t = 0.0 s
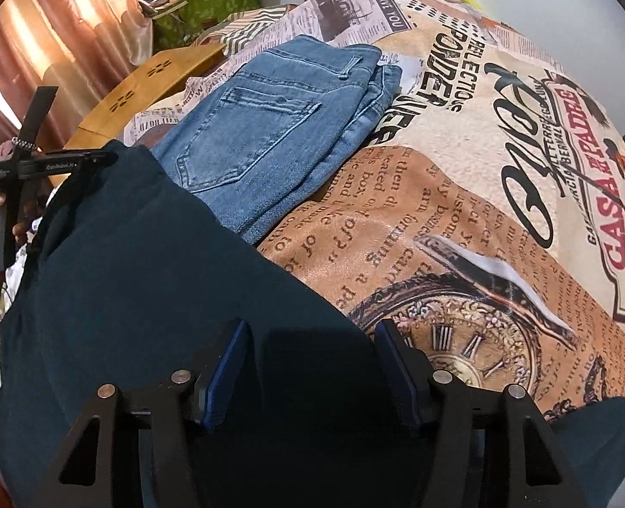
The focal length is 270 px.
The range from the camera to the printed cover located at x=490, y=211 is 5.5 in.
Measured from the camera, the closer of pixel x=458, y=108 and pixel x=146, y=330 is pixel x=146, y=330.
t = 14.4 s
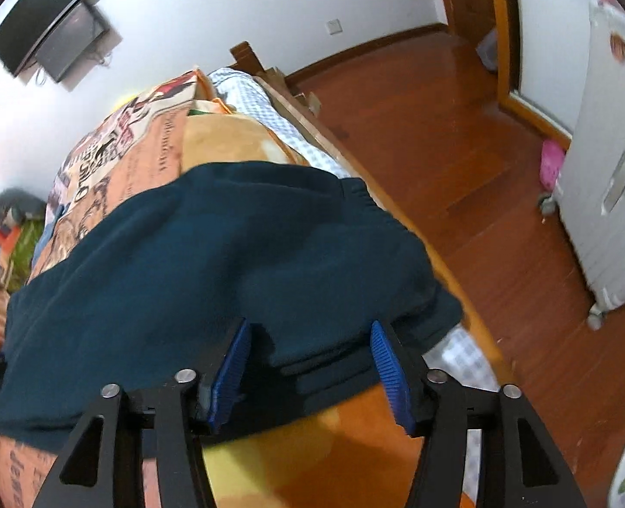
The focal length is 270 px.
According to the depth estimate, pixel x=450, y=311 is 4.9 in from the camera.
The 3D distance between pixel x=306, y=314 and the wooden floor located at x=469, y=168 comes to 33.4 in.
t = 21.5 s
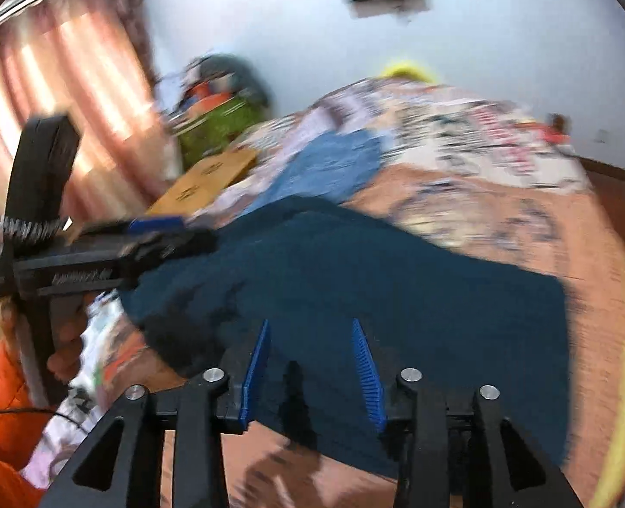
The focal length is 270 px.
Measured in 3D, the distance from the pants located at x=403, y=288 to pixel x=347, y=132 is 21.1 in.
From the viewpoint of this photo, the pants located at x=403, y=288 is 8.0 in away.
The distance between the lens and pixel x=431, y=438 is 1.9 in.
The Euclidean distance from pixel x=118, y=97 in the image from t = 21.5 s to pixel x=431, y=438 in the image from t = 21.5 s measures 81.7 in.
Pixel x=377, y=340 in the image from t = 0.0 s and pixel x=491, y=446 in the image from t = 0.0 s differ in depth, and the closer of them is pixel x=491, y=446 in the image from t = 0.0 s.
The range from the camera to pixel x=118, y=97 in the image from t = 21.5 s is 47.2 in.
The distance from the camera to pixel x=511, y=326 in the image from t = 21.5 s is 6.2 in.
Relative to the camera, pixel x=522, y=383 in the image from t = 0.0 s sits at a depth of 3.9 in.
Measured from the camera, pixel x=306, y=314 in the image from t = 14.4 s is 4.6 in away.
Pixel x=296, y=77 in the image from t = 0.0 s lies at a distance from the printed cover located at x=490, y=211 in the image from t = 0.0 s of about 9.0 in.
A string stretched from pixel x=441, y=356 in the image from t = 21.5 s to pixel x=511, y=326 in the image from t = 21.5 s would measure 2.6 in.
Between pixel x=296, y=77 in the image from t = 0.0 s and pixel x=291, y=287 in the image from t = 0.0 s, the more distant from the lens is pixel x=296, y=77 in the image from t = 0.0 s.
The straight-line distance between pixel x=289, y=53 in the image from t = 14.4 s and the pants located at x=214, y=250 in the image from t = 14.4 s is 63.9 in.
